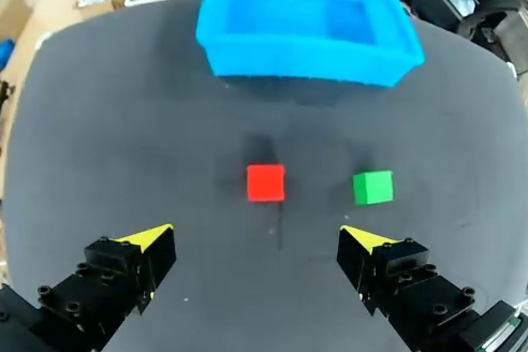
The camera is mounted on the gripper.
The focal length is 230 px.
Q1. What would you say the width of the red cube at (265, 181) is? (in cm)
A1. Just about 3.3 cm.

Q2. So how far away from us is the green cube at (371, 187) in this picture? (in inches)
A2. The camera is 7.4 in from the green cube at (371, 187).

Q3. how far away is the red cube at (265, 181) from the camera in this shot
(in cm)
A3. Its depth is about 19.0 cm.

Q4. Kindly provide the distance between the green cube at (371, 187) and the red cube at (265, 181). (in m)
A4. approx 0.100 m

